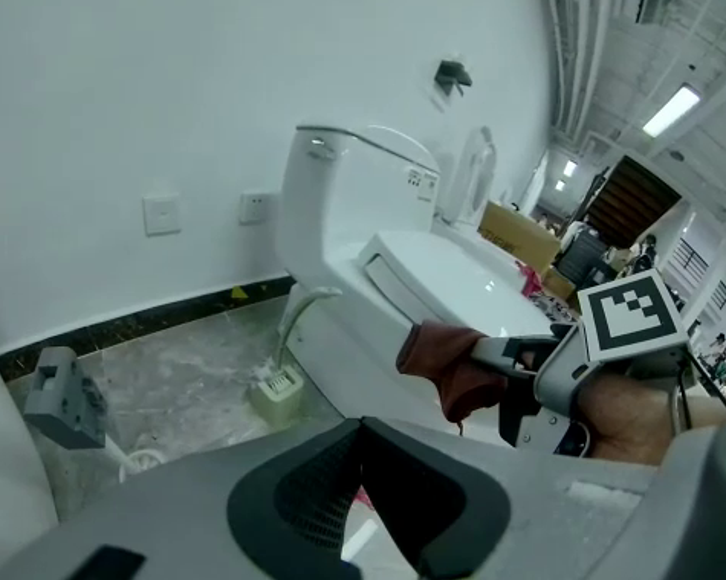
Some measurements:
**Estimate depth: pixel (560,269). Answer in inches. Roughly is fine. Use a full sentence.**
The camera sees pixel (560,269) at a depth of 123 inches.

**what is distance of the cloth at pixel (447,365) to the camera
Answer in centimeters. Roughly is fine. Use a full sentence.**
Looking through the camera, the cloth at pixel (447,365) is about 24 centimeters away.

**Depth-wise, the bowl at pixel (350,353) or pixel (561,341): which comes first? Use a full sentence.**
The bowl at pixel (350,353) and pixel (561,341) differ in depth, and the closer of them is pixel (561,341).

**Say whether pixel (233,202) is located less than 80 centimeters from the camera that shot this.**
Yes.

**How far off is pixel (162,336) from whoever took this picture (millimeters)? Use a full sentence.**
The distance between the lens and pixel (162,336) is 546 millimeters.

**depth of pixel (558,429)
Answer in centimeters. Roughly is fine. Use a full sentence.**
Relative to the camera, pixel (558,429) sits at a depth of 11 centimeters.

